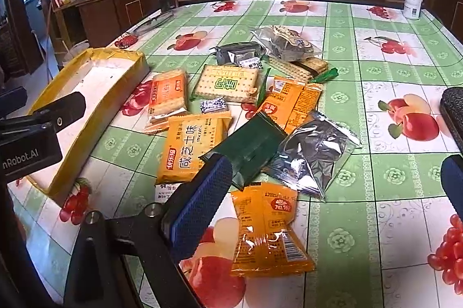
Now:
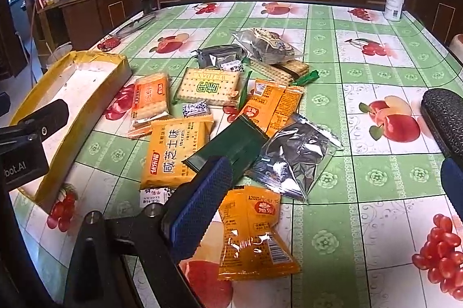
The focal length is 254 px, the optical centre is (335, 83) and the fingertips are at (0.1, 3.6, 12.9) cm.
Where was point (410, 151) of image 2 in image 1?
[429, 150]
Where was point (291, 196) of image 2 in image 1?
[308, 193]
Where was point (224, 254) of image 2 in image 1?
[238, 251]
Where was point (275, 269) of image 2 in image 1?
[289, 267]
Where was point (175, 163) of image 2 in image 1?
[191, 158]
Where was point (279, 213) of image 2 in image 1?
[295, 210]
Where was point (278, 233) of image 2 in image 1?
[293, 230]
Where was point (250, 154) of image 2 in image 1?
[268, 150]
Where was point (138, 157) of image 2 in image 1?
[155, 152]
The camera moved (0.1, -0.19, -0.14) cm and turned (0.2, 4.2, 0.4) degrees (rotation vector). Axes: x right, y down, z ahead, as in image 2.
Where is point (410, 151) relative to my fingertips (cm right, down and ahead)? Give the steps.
Match in image 1: (429, 150)
Lens distortion: small
Without the rotation = (429, 150) rotated by (-0.2, -4.2, -0.4) degrees = (409, 149)
Shift in y = 149 - 151 = -2 px, too small to triangulate
Estimated depth: about 27.9 cm
Right of the camera: about 8.7 cm
Down from the camera: about 7.9 cm
Offset = (right, down, depth) - fingertips = (8.7, 7.9, 27.9) - (0.1, 3.6, 12.9) = (8.6, 4.3, 15.0) cm
Would closing now pinch that exact spot? no
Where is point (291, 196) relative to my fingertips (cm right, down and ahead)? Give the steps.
Match in image 1: (308, 193)
Lens distortion: too large to triangulate
Estimated depth: about 21.0 cm
Right of the camera: about -4.0 cm
Down from the camera: about 10.2 cm
Offset = (right, down, depth) - fingertips = (-4.0, 10.2, 21.0) - (0.1, 3.6, 12.9) = (-4.1, 6.6, 8.1) cm
Would closing now pinch that exact spot? no
